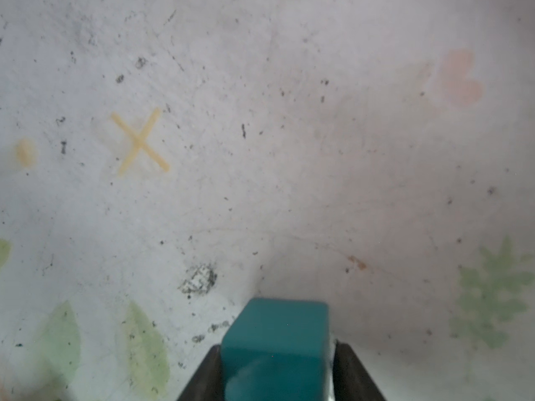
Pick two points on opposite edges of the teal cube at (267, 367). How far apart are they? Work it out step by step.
Actual size ≈ 3.0 cm
Edges: (222, 366), (327, 369)
Size in pixels = √((327 − 222)² + (369 − 366)²) = 105 px
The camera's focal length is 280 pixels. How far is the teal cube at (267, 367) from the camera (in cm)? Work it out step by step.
Depth = focal length × actual size ÷ size in pixels = 280 × 3.0 ÷ 105 = 8.0 cm
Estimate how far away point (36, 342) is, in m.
0.15
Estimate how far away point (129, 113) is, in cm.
11.7
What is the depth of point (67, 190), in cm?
12.9
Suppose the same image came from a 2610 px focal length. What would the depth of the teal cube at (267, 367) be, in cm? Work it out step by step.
Depth = focal length × actual size ÷ size in pixels = 2610 × 3.0 ÷ 105 = 74.6 cm
